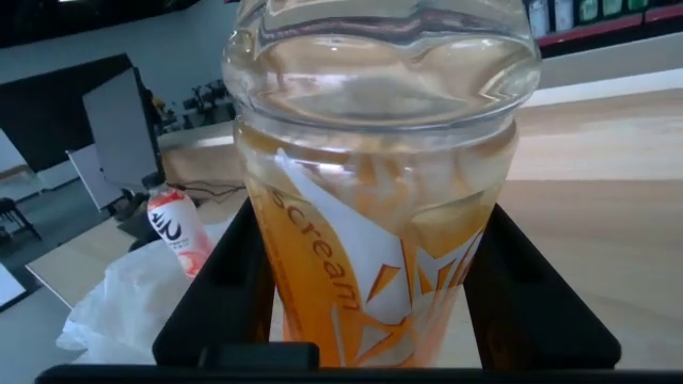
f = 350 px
What's the camera's distance to the spot at pixel (661, 114), in mm?
Answer:
370
What distance separates the spot at pixel (669, 243) from the camera, in mm?
Answer:
327
Work out how far the spot at pixel (573, 237) is from the camera's viewpoint. Answer in mm.
Answer:
375
Is the spot at pixel (644, 133) less than 800 mm away from where the picture was taken? Answer yes or no.
Answer:
Yes
Of the spot at pixel (663, 187) and the spot at pixel (143, 102), which is a longer way from the camera?
Answer:
spot at pixel (143, 102)
